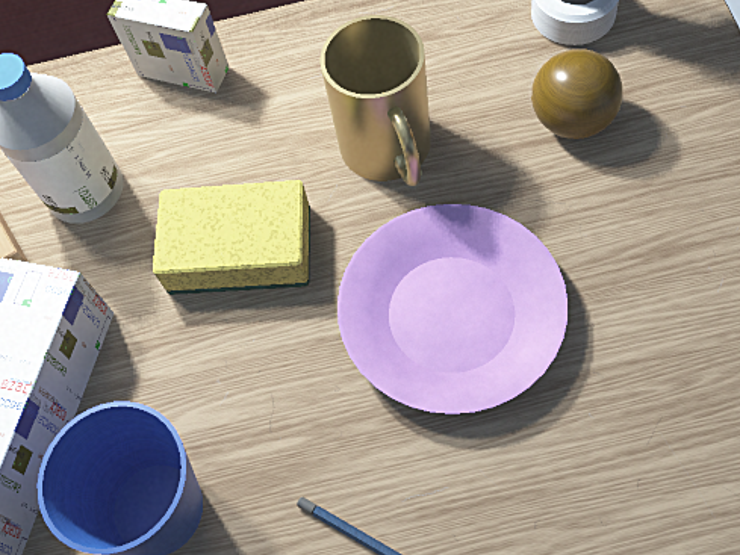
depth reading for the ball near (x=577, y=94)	677 mm
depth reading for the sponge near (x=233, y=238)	678 mm
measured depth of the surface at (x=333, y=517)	617 mm
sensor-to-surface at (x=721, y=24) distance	765 mm
